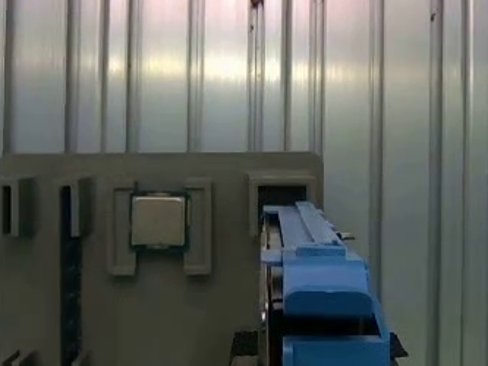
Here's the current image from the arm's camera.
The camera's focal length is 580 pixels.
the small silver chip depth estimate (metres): 0.358
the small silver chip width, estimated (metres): 0.033
